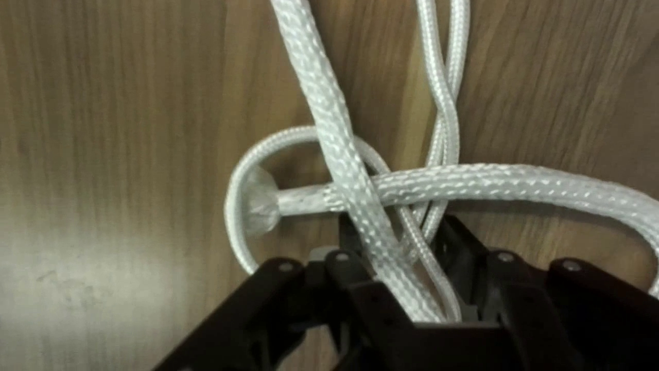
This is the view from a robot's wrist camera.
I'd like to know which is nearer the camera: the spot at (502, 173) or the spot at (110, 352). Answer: spot at (502, 173)
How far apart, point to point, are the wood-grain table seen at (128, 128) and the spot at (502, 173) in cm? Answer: 15.5
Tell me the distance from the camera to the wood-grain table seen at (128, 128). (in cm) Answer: 16.0
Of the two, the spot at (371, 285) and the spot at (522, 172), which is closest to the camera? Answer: spot at (371, 285)
